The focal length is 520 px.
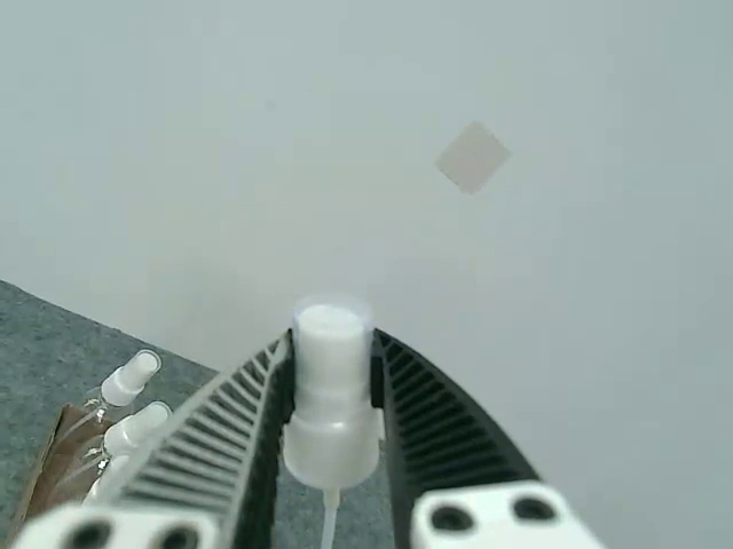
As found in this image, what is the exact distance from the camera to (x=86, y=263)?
0.544m

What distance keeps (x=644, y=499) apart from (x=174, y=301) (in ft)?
2.303

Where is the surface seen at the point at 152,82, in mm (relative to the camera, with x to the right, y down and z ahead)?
(-195, -181, 474)

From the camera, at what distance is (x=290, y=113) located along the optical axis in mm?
487

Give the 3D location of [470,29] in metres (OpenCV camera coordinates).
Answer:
(0.091, -0.222, 0.458)

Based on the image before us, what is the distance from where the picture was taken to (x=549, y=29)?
0.460 m

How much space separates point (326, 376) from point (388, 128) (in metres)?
0.402

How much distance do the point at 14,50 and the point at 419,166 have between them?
0.382 metres

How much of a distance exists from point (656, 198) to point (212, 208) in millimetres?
453

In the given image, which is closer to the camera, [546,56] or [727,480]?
[546,56]

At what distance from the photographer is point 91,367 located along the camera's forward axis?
450mm

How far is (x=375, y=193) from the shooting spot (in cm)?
52.5

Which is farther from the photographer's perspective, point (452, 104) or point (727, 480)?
point (727, 480)

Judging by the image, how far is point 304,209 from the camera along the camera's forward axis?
534 mm

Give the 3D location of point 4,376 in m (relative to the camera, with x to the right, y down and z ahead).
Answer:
(-0.279, 0.074, 0.399)

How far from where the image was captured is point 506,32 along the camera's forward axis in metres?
0.460

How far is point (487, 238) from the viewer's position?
1.803ft

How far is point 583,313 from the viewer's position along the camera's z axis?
0.597 m

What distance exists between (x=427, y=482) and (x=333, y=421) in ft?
0.163

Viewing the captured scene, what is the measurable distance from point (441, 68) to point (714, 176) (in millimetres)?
295
